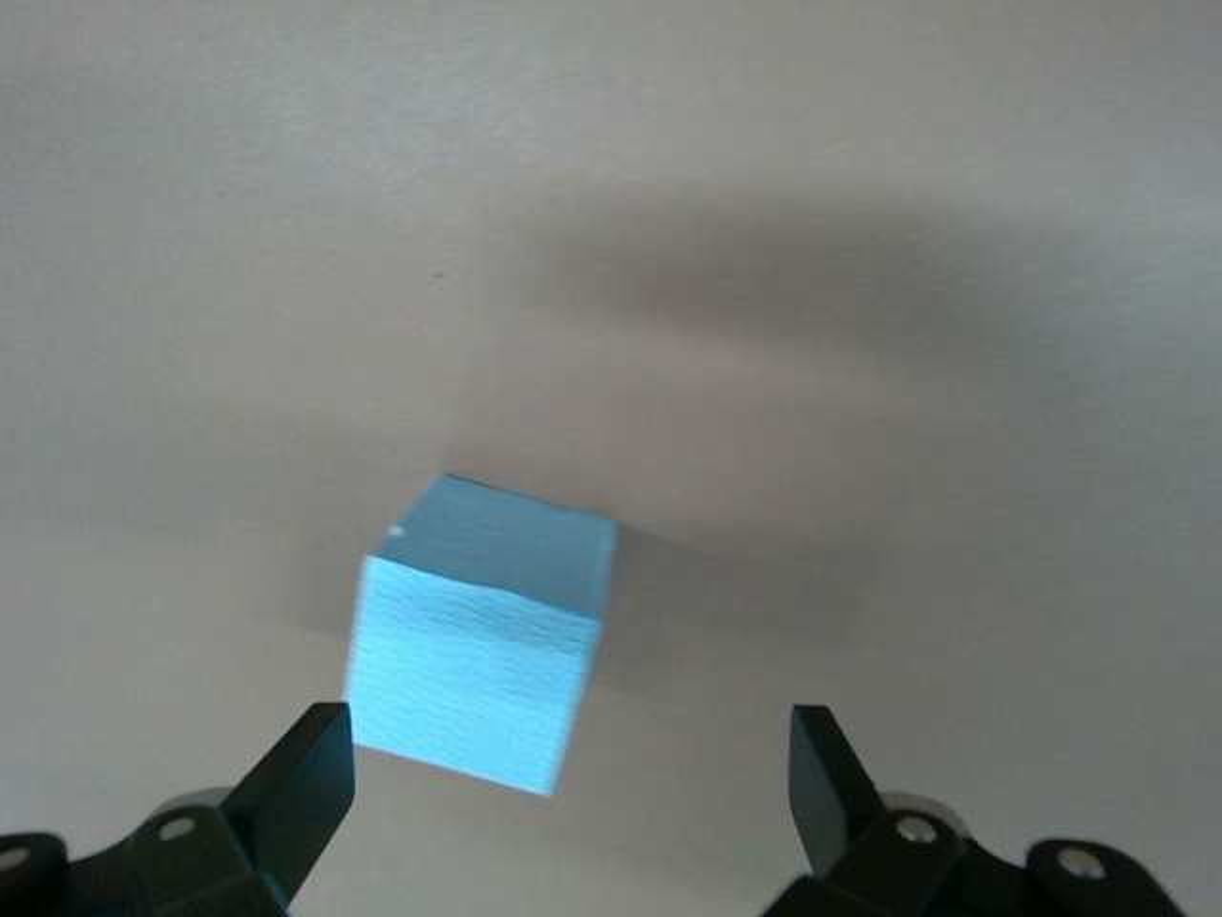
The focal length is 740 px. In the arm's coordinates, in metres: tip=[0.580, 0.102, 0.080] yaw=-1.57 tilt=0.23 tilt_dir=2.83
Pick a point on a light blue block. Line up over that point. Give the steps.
Light blue block: at (482, 635)
Where the gripper would land: (581, 688)
Gap right in the image ≈ -0.025 m
Gap up in the image ≈ 0.015 m
Image right, in the arm's axes = (cos(yaw), sin(yaw)) = (cos(-1.57), sin(-1.57)) = (0.001, -1.000)
Image up, in the arm's axes = (-sin(yaw), cos(yaw)) = (1.000, 0.001)
Move = gap right * image right + gap up * image up = -0.025 * (0.001, -1.000) + 0.015 * (1.000, 0.001) = (0.015, 0.025) m
New position = tip + move = (0.580, 0.102) + (0.015, 0.025) = (0.595, 0.127) m
Length of the move = sqrt(0.015^2 + 0.025^2) = 0.029 m
Lined up before the move (within 0.02 m)? 0.029 >= 0.02, so no
